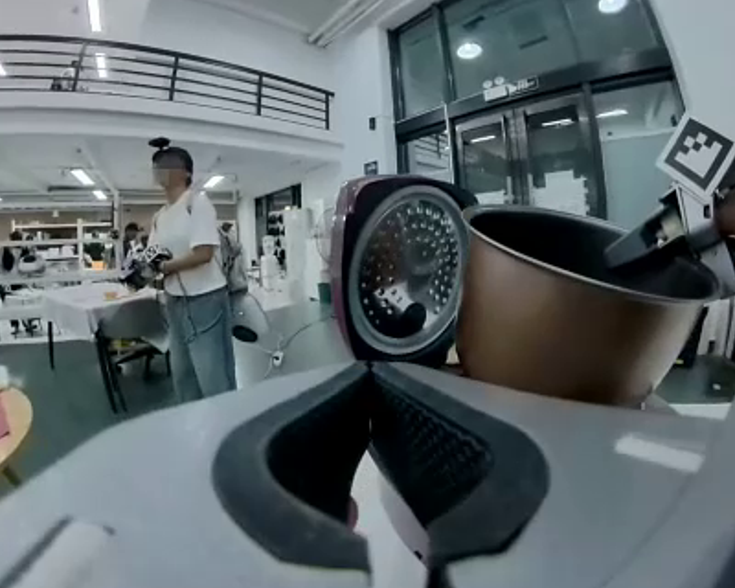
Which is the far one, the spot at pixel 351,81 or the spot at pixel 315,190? The spot at pixel 315,190 is more distant.
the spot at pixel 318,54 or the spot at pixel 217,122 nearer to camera Should be the spot at pixel 217,122.
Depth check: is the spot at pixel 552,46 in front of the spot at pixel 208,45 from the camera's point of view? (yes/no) Yes
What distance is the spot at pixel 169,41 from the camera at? 7.6 ft from the camera.
